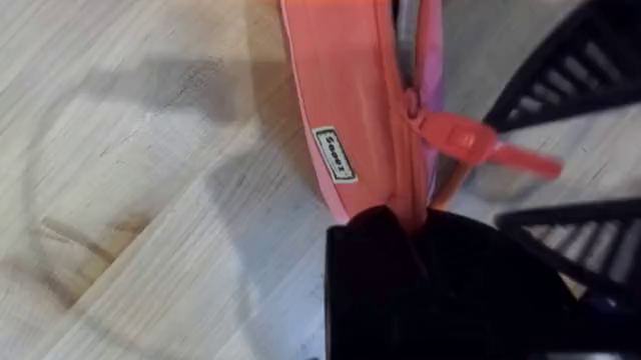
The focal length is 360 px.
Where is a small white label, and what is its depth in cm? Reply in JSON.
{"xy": [344, 175], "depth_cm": 19.4}
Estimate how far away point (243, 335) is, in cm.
25.4
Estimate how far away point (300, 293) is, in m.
0.260
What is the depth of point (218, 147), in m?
0.233
